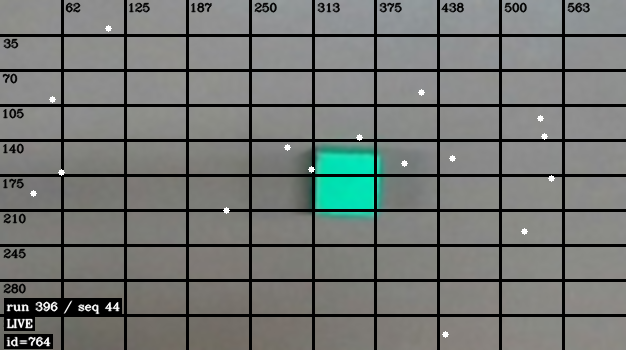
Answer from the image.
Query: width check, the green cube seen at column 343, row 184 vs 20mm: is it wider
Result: yes
